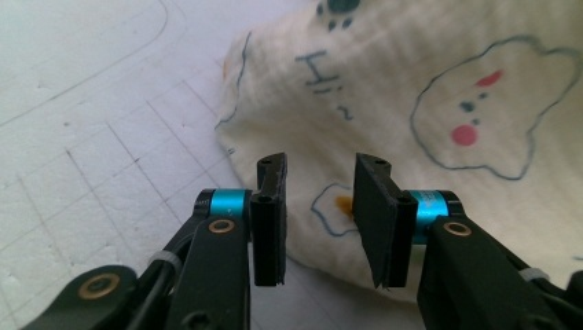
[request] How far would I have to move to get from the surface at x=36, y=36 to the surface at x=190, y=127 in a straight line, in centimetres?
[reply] Close to 10.7 cm.
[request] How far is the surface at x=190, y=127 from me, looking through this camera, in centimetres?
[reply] I'd say 13.4 cm.
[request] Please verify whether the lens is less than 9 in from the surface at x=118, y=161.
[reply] yes
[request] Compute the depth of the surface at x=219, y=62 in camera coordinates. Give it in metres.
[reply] The camera is 0.152 m from the surface at x=219, y=62.
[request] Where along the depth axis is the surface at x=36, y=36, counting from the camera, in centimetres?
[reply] The camera is 15.8 cm from the surface at x=36, y=36.
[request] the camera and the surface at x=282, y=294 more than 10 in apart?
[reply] no
